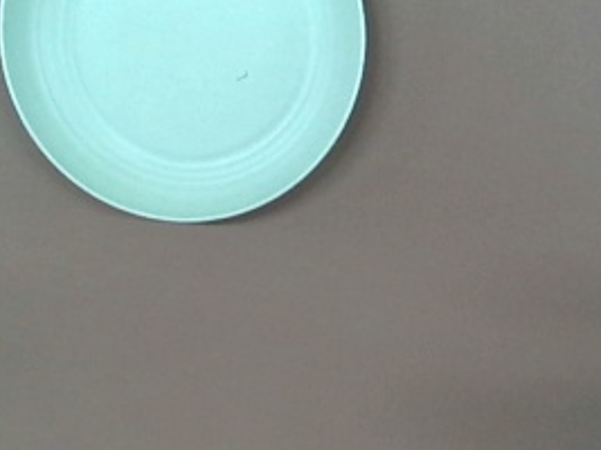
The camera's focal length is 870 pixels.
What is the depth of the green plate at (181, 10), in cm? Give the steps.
Actual size ≈ 22.7 cm
Edge pixels: (1, 32), (365, 32)
Apparent size = 365 - 1 = 364 px
Depth = focal length × actual size / apparent size = 870 × 22.7 / 364 = 54.3 cm
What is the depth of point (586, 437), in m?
0.60
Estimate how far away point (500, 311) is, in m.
0.59
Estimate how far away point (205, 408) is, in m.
0.61
